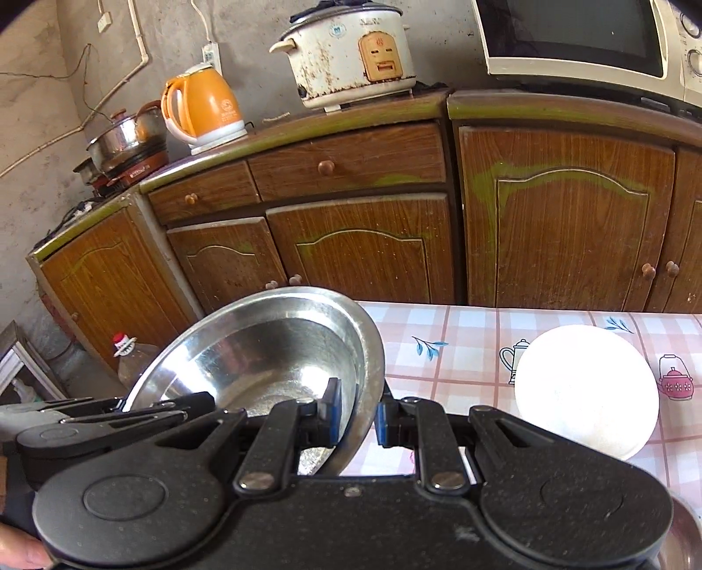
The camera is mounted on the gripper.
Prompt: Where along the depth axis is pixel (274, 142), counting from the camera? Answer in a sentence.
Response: Relative to the camera, pixel (274, 142) sits at a depth of 20.4 in.

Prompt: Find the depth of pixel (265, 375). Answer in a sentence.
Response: Pixel (265, 375) has a depth from the camera of 7.9 in.

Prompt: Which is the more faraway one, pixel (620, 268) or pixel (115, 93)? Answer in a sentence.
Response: Of pixel (620, 268) and pixel (115, 93), the one sitting further away is pixel (115, 93).

